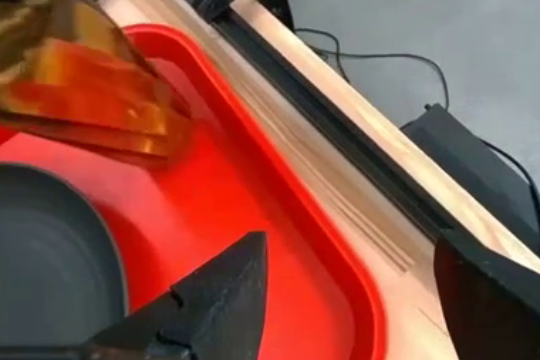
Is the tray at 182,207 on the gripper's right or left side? Left
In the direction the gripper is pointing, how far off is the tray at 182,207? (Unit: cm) ~22.5 centimeters
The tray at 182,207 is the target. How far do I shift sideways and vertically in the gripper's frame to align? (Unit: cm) Left 10.9 centimeters, then down 9.4 centimeters
